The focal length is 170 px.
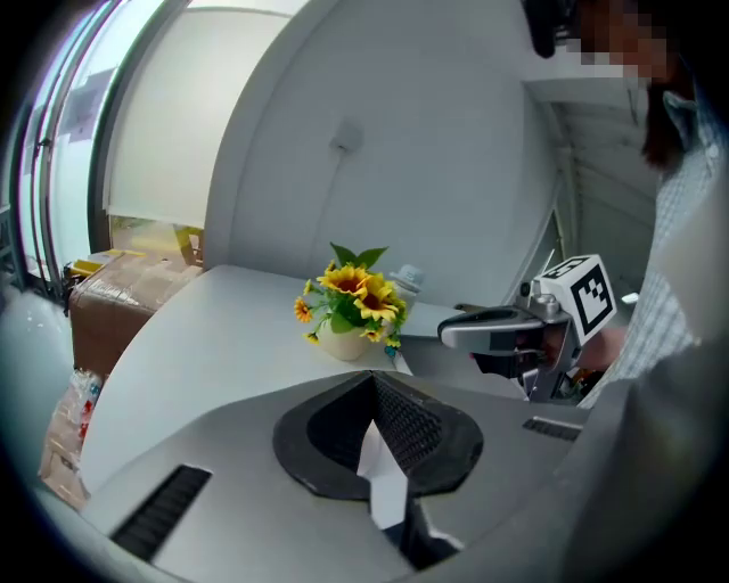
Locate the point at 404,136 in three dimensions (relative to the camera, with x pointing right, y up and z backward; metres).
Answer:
(0.140, 0.587, -0.508)

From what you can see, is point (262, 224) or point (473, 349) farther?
point (262, 224)

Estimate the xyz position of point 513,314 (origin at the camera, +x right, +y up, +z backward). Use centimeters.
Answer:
(16.7, -2.6, -16.2)

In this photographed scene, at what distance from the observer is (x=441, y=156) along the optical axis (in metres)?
0.59

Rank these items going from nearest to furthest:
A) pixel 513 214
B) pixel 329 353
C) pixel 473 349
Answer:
pixel 473 349, pixel 329 353, pixel 513 214

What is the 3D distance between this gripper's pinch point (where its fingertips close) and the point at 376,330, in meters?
0.17

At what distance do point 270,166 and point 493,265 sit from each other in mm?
1480

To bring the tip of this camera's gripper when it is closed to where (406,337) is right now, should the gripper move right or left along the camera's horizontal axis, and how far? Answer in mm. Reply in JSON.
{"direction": "right", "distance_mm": 88}

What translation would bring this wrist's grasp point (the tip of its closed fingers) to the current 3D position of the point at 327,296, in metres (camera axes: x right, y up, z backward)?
(-0.073, 0.046, -0.163)

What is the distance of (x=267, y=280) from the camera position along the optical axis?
479 millimetres

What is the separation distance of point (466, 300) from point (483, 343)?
4.035 ft

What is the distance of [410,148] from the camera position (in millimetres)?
540

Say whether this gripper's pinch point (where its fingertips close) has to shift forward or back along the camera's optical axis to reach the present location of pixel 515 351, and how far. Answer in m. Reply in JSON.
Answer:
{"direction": "forward", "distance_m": 0.027}

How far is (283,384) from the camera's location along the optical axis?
23.1 centimetres

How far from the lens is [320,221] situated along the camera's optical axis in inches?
22.55

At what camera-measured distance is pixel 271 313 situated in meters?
0.36

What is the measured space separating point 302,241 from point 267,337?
1.287 feet

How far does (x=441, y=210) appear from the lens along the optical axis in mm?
729

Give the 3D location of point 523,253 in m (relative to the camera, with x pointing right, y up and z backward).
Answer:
(1.508, 0.375, -1.312)

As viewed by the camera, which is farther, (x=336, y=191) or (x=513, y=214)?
(x=513, y=214)

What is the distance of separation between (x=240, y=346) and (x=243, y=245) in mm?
411

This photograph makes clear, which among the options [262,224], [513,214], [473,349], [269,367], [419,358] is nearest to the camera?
[473,349]

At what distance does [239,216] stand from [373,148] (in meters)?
0.51

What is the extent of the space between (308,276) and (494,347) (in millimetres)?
632

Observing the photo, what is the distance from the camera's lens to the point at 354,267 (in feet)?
1.15

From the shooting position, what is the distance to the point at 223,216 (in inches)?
16.77
